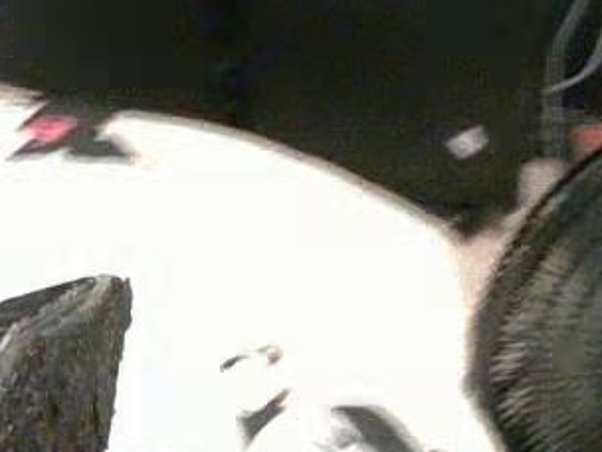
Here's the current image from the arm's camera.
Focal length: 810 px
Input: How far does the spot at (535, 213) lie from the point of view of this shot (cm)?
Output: around 50.9 cm
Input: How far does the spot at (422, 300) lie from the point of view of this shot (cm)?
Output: around 56.6 cm
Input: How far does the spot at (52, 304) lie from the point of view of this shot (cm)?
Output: around 9.0 cm
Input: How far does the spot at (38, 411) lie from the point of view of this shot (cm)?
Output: around 7.9 cm
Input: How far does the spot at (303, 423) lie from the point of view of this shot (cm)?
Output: around 44.0 cm
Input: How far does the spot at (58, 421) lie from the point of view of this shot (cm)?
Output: around 8.5 cm
